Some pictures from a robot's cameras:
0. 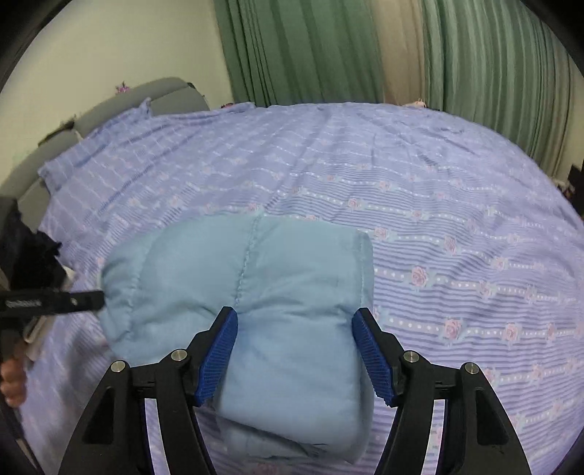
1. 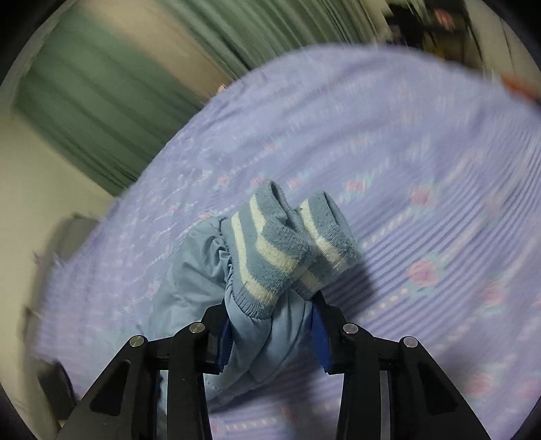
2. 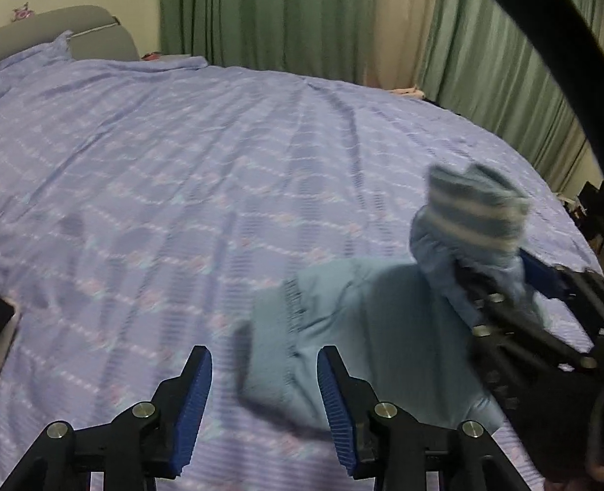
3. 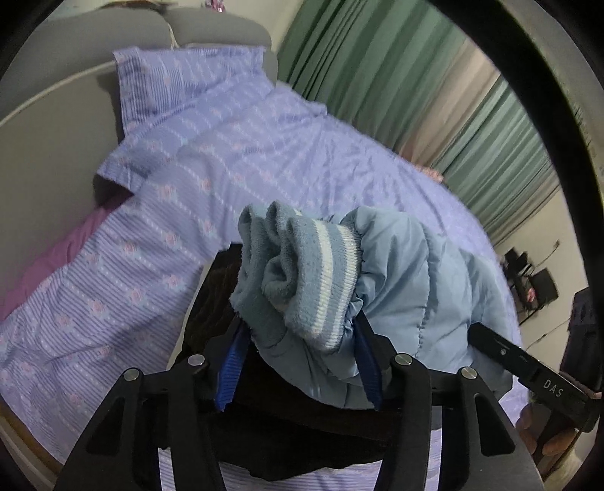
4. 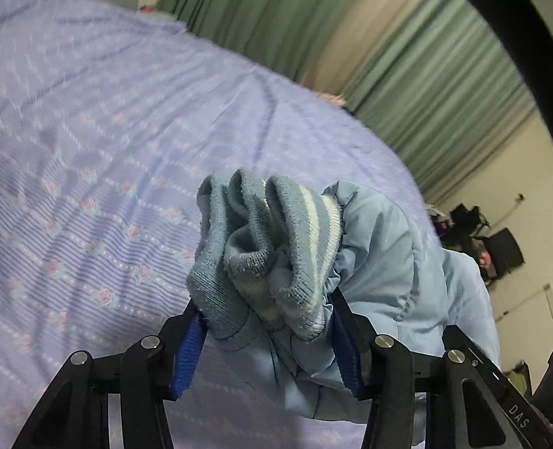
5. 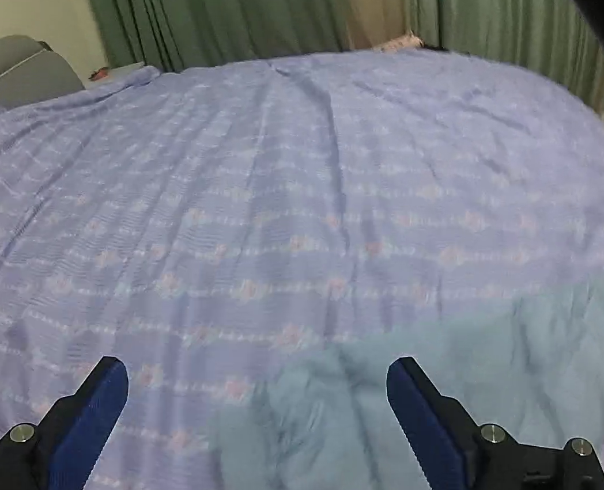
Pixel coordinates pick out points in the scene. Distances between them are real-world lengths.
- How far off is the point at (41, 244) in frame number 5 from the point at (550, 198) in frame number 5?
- around 73.4 centimetres
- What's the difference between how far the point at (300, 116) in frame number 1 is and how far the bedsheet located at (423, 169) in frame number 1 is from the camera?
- around 13.7 centimetres
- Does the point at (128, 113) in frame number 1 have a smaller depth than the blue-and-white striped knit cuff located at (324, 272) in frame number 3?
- no
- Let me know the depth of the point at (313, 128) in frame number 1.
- around 24.3 centimetres
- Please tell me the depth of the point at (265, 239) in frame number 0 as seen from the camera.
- around 15.1 centimetres
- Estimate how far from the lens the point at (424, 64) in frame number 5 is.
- around 87.3 centimetres
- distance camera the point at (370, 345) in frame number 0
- around 8.6 centimetres
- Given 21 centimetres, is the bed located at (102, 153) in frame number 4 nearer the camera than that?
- no
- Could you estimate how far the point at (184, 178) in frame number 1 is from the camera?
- around 38.4 centimetres
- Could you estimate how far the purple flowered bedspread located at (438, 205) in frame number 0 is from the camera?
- around 26.1 centimetres
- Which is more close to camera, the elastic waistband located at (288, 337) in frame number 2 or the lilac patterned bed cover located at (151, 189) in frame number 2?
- the elastic waistband
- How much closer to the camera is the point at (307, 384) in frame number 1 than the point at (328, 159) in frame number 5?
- 37.2 centimetres
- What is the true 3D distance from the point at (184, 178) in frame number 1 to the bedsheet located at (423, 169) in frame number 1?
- around 39.5 centimetres
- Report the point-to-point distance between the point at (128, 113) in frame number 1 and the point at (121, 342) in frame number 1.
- around 186.2 centimetres
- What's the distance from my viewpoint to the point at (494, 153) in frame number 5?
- around 50.0 centimetres
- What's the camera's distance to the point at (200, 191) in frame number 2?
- around 37.8 centimetres
